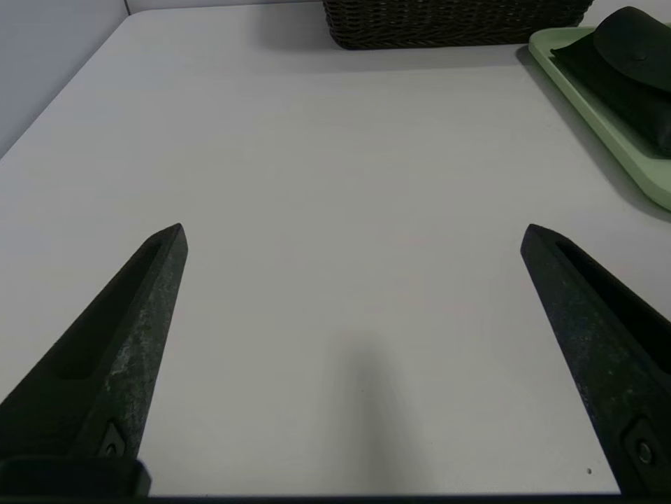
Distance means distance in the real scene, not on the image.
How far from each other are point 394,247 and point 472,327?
0.202ft

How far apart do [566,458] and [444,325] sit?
0.070 metres

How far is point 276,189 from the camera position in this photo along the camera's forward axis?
0.289m

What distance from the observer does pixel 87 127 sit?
350mm

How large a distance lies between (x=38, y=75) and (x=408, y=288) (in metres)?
0.373

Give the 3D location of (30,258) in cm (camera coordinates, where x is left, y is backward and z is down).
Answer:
(17.6, -25.1, 0.4)

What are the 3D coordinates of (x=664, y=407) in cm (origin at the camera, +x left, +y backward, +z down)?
(-5.2, -7.3, 2.4)

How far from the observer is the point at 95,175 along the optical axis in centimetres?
30.6

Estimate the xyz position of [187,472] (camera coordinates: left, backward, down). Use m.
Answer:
(0.057, -0.170, 0.084)

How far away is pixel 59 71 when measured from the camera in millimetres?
408

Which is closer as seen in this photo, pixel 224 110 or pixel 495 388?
pixel 495 388

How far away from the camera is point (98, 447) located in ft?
0.219

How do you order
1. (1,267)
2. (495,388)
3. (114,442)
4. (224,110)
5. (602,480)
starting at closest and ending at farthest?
(114,442) < (602,480) < (495,388) < (1,267) < (224,110)

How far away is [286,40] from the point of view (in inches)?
18.10

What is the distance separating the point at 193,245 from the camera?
0.255 metres

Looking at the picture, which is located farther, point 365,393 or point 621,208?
point 621,208

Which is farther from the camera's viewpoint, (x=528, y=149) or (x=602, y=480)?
(x=528, y=149)

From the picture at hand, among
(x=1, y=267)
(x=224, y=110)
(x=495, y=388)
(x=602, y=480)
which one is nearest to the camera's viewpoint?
(x=602, y=480)

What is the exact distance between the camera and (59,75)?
40.8cm

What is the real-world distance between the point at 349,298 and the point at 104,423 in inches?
6.40

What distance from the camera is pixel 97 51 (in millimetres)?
461

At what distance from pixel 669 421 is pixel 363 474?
0.119 meters

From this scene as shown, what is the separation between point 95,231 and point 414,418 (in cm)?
21.1
